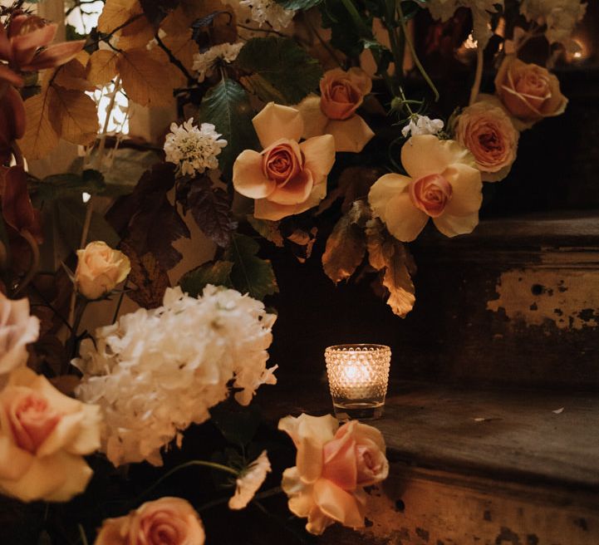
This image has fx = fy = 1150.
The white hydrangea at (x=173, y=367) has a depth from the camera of 35 inches.
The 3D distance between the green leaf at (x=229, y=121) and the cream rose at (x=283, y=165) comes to 4 inches.
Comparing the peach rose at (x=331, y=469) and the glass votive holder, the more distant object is the glass votive holder.
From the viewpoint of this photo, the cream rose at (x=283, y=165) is 43 inches away.
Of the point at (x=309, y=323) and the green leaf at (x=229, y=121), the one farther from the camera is the point at (x=309, y=323).
